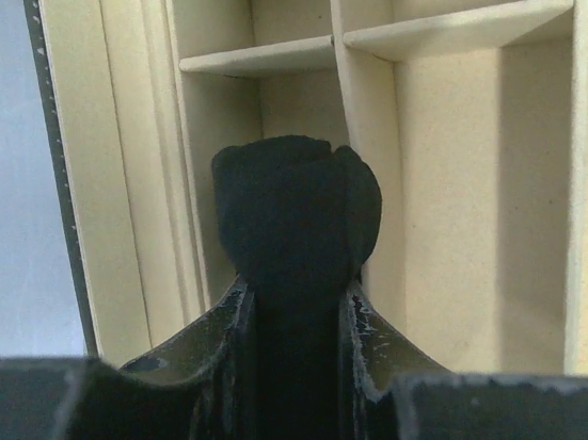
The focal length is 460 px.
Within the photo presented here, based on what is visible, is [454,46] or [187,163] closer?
[454,46]

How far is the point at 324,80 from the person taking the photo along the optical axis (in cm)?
17.2

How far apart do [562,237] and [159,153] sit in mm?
136

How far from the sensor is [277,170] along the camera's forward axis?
0.395 ft

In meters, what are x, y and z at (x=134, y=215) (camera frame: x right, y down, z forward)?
(-0.058, -0.002, 0.174)

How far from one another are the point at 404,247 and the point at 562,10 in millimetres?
94

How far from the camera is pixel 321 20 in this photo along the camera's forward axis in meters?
0.169

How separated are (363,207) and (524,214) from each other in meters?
0.060

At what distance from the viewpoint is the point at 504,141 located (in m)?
0.145

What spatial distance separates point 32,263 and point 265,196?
23.3 cm

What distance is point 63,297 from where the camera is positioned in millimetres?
289

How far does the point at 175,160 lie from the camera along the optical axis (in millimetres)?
159

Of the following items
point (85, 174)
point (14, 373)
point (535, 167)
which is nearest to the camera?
point (14, 373)

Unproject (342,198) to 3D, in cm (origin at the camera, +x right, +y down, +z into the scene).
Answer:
(1.3, -0.6, 12.0)

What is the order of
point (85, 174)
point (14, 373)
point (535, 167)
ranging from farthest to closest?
point (85, 174)
point (535, 167)
point (14, 373)

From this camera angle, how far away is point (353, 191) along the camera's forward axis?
0.123 metres

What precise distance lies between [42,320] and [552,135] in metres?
0.301

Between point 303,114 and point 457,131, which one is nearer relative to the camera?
point 457,131

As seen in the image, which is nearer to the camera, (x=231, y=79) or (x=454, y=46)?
(x=454, y=46)

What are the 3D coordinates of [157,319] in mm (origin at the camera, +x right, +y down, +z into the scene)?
(-52, 38, 179)

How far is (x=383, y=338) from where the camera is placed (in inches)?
3.45

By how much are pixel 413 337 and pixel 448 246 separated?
4.0cm

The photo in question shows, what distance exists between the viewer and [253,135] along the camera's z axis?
18.6 cm
